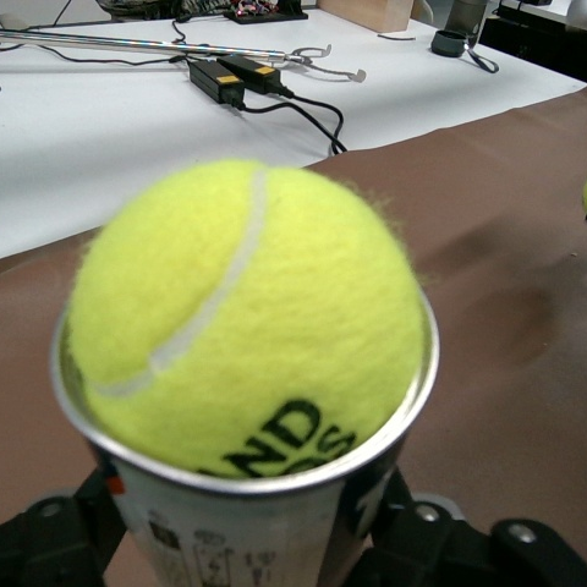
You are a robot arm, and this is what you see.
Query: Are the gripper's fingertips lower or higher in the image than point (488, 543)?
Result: higher
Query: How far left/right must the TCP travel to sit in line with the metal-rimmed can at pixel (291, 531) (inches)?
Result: right 0.5
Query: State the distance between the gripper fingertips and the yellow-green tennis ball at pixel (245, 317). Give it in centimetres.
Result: 10.8
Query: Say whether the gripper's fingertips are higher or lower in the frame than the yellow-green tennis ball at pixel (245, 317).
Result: lower
